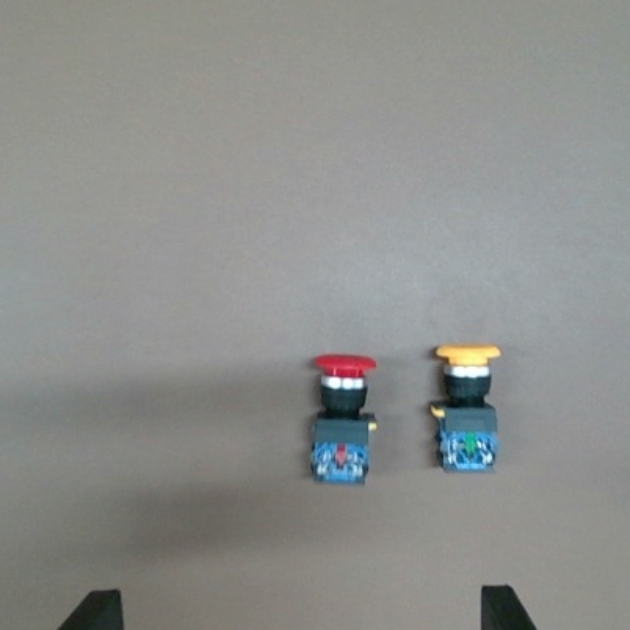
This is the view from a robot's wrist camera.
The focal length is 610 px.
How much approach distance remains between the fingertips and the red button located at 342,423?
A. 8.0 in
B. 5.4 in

A

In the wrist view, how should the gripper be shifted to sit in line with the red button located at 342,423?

right: 0.5 in, then up: 0.3 in

